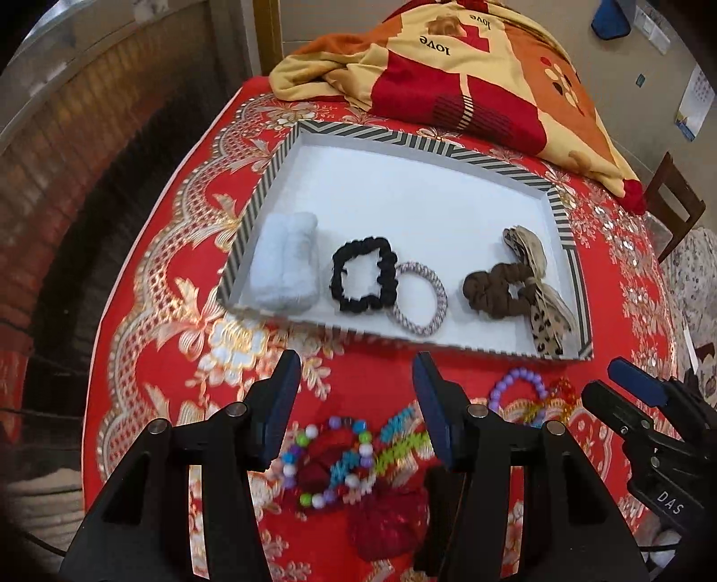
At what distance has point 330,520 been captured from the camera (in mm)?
159

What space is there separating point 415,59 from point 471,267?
0.35 m

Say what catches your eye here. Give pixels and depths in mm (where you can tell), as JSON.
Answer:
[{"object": "silver hair ring", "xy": [419, 300]}, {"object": "striped-rim white tray", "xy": [403, 148], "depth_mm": 286}, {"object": "wooden chair", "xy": [672, 202]}, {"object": "purple bead bracelet", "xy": [518, 390]}, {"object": "black scrunchie", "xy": [363, 280], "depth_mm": 234}, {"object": "pale blue fluffy band", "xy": [285, 264]}]

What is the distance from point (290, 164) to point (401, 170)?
0.409 feet

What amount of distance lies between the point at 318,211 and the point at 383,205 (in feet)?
0.21

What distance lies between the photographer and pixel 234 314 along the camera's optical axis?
201mm

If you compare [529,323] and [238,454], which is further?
[529,323]

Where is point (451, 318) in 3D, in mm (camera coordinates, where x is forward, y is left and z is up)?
(226, -82, -22)

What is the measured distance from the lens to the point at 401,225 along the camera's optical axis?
0.26 meters

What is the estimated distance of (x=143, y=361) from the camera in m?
0.19

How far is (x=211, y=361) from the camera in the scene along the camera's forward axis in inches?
7.87

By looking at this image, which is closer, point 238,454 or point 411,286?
point 238,454

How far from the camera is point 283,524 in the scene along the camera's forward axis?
154mm

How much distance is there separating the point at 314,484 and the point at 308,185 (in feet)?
0.89

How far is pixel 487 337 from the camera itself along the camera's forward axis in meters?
0.22

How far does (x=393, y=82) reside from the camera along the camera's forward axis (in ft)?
1.03

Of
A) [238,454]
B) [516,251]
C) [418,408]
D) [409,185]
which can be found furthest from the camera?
[409,185]

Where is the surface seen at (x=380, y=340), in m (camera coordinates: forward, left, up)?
(0.194, -0.018, -0.033)
